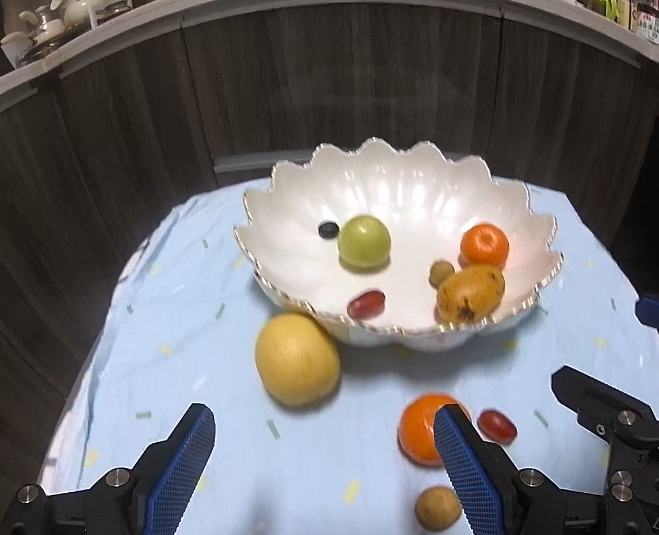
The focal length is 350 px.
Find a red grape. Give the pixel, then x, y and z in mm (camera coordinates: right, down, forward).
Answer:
(496,425), at (110, 99, 189)

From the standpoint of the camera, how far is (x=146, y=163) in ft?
2.33

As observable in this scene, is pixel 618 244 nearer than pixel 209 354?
No

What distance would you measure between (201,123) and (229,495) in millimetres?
686

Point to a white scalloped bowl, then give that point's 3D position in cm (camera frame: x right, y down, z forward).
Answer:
[524,216], at (19.2, -5.7, 30.2)

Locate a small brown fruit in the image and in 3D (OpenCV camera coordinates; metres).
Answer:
[438,507], at (0.060, 0.127, 0.147)

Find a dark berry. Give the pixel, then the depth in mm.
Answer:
(328, 229), 351 mm

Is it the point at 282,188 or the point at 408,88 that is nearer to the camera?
the point at 282,188

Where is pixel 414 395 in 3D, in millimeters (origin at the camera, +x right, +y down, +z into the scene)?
(60, 88, 226)

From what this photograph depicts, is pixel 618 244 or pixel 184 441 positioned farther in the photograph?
pixel 618 244

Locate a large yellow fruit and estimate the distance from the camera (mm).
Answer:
(297, 358), 200 mm

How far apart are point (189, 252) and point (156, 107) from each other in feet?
1.55

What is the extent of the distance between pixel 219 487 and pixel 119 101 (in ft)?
2.55

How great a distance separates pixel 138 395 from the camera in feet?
0.75

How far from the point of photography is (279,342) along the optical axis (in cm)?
20.5

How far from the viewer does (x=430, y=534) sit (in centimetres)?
14.8

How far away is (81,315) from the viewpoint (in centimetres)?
73.0

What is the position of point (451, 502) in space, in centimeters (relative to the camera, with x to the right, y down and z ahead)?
(6.8, 12.5, 14.8)

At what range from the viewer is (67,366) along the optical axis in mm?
659

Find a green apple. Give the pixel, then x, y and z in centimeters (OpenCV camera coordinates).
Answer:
(364, 242), at (3.0, -2.2, 29.5)

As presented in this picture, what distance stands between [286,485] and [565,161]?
80.5 centimetres

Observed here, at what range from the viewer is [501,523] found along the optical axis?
0.05m

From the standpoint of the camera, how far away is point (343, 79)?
585 mm
